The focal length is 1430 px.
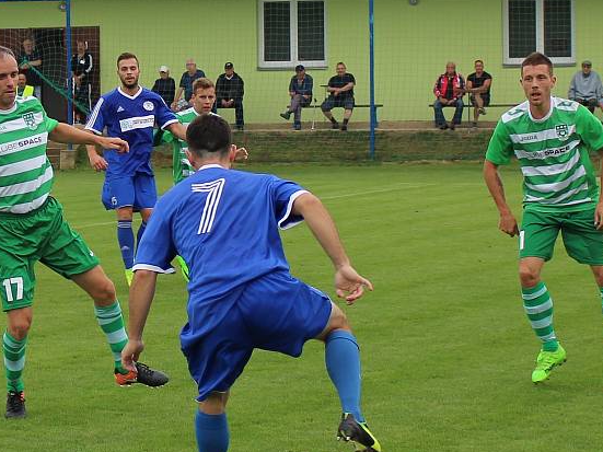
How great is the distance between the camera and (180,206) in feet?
20.1

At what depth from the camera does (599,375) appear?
9262 mm

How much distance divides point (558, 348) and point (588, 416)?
44.8 inches

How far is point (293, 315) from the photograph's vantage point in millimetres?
6057

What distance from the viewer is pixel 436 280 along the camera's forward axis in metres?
13.6

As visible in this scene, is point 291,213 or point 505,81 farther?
point 505,81

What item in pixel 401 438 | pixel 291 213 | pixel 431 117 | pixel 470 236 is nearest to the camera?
pixel 291 213

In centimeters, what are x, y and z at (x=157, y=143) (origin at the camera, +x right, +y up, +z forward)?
(-145, 82, 1442)

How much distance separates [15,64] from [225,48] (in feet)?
87.9

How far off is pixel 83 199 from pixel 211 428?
57.0ft

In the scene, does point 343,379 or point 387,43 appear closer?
point 343,379

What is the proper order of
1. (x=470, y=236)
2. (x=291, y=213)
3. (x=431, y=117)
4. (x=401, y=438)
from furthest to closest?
(x=431, y=117), (x=470, y=236), (x=401, y=438), (x=291, y=213)

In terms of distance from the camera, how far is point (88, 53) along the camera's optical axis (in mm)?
34433

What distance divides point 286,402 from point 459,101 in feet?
76.9

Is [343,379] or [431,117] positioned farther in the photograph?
[431,117]

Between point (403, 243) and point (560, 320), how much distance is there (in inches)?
206

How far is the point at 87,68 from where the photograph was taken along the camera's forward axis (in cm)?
3295

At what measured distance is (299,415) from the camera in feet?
27.0

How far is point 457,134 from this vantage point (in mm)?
30721

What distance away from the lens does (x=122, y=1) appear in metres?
35.7

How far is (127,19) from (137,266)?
30.2 m

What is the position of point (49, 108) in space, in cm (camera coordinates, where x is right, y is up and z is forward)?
(-639, 297, 3645)

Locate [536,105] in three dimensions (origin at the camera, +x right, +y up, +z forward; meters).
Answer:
(1.49, 0.76, 9.07)
